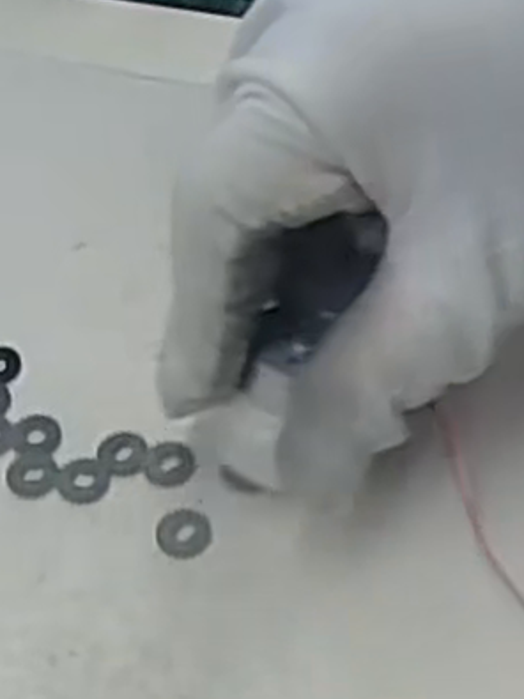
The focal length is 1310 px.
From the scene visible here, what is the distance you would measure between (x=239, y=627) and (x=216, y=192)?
8.2 centimetres

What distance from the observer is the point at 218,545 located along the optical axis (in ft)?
0.866

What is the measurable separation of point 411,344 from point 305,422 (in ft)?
0.082

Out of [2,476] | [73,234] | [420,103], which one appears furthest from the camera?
[73,234]

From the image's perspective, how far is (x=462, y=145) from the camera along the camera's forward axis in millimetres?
230

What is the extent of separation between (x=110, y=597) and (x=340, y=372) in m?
0.064

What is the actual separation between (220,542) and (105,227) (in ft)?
0.328

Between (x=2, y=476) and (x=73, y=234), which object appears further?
(x=73, y=234)

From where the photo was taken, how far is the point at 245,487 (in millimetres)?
271

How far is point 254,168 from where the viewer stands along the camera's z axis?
0.761 feet

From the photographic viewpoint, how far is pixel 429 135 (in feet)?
0.750

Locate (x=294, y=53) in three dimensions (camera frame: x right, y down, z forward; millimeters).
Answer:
(6, -54, 233)

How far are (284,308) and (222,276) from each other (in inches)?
1.14

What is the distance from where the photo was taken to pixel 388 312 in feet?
0.782

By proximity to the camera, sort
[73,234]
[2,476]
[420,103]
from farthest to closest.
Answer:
1. [73,234]
2. [2,476]
3. [420,103]

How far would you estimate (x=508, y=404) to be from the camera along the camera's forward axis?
0.289 metres

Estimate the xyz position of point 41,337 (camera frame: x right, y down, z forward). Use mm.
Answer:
(-51, -3, 303)

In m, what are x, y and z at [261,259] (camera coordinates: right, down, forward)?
(0.000, -0.017, 0.242)

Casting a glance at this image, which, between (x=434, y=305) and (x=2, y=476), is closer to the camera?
(x=434, y=305)

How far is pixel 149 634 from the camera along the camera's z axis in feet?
0.833

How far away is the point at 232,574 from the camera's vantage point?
0.852 feet

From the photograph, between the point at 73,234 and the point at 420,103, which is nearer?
the point at 420,103
